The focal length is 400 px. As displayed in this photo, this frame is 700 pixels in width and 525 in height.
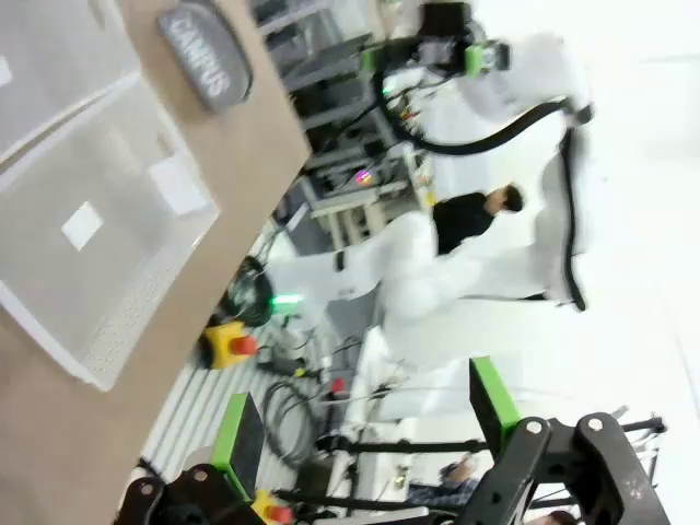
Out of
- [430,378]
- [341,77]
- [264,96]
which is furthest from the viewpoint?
[341,77]

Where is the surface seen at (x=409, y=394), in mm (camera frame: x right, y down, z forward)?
(183, 335, 1033)

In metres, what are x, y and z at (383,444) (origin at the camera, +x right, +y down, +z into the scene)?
(0.106, 0.448, 0.955)

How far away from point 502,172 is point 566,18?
145.4cm

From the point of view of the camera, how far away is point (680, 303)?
1680mm

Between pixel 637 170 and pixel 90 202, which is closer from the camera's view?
pixel 90 202

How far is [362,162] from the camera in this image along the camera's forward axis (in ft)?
8.252

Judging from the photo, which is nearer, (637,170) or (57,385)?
(57,385)

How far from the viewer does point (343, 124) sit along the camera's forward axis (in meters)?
2.449

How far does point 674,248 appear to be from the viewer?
76.98 inches

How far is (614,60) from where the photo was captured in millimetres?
2303

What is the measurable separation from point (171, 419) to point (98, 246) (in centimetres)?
38.2

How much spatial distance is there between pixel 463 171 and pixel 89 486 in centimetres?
247.8

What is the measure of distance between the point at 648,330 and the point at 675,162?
199.3 centimetres

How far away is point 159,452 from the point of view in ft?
2.025

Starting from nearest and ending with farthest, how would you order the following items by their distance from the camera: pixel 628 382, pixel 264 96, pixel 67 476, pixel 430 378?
1. pixel 67 476
2. pixel 264 96
3. pixel 430 378
4. pixel 628 382

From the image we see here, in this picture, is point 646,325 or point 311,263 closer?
point 311,263

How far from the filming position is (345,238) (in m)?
2.909

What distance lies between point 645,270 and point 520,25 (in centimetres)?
202.8

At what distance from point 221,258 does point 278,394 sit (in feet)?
1.591

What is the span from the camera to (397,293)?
0.791 meters

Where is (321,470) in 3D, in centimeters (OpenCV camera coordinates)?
(-5.4, 51.1, 92.7)

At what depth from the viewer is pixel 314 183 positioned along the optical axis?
2733 millimetres
